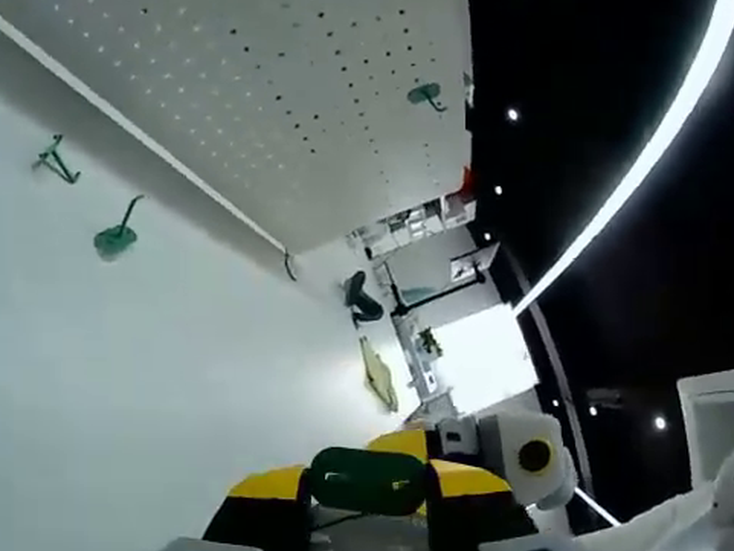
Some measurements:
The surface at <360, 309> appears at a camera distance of 102.7 centimeters.
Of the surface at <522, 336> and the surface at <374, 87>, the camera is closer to the surface at <374, 87>.
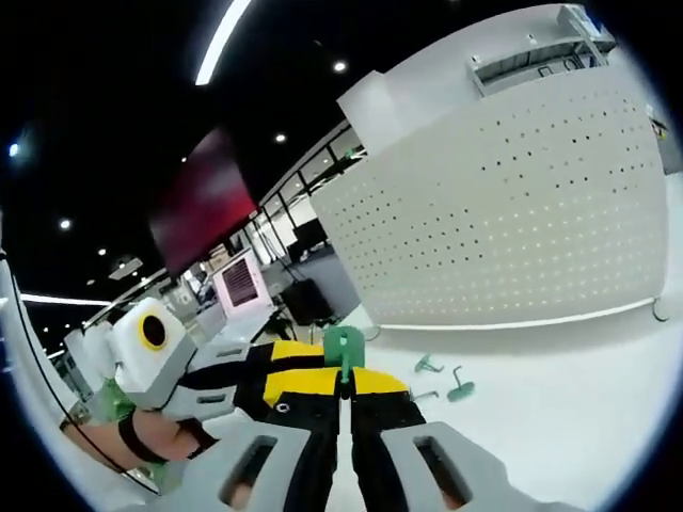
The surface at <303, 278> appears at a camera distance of 281.3 centimeters.
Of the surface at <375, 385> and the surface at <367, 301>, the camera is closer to the surface at <375, 385>.
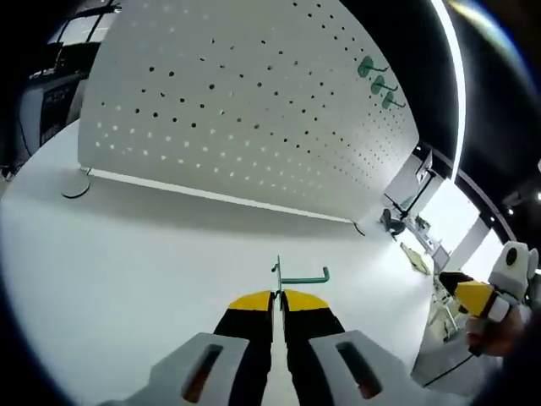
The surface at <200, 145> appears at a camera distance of 20.7 centimeters.
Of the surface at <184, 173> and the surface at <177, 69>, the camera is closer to the surface at <177, 69>.
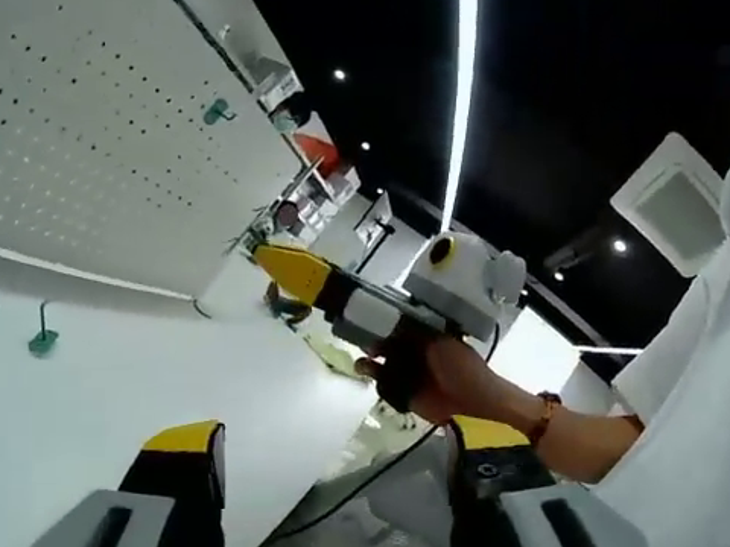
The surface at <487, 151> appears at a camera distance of 306.3 centimeters.
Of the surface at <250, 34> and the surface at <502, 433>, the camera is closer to the surface at <502, 433>.
